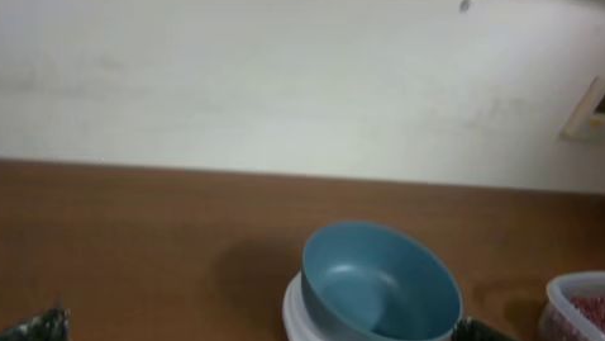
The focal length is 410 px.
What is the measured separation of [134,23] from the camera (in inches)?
21.99

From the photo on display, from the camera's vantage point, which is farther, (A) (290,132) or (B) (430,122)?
(B) (430,122)

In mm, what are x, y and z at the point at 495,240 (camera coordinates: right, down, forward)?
(336, 123, 743)

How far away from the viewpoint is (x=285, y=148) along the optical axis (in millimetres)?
733

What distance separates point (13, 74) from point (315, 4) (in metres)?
0.441

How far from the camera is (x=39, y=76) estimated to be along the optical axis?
55.7 cm

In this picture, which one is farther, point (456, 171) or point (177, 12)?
point (456, 171)

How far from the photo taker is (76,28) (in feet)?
1.772

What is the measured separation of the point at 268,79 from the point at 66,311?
43.2cm

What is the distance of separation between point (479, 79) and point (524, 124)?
0.170 meters

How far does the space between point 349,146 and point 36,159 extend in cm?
53.0

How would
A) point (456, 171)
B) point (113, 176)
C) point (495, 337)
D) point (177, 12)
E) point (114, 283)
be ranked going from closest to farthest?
point (495, 337) → point (114, 283) → point (177, 12) → point (113, 176) → point (456, 171)

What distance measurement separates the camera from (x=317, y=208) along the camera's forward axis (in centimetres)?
68.8

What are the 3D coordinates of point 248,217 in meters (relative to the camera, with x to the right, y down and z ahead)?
(-0.083, 0.072, 0.622)

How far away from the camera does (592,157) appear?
967 millimetres

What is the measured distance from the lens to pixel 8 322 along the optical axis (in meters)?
0.378

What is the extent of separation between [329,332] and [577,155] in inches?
32.36

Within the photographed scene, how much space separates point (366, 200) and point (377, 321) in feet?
1.036

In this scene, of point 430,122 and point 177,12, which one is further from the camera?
point 430,122

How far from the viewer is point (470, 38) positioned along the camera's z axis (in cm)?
71.8

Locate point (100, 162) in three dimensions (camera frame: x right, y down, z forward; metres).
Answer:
(-0.331, -0.013, 0.648)

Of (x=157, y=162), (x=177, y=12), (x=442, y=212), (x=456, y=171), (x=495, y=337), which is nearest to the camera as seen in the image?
(x=495, y=337)

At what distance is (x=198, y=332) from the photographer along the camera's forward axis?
1.401 feet
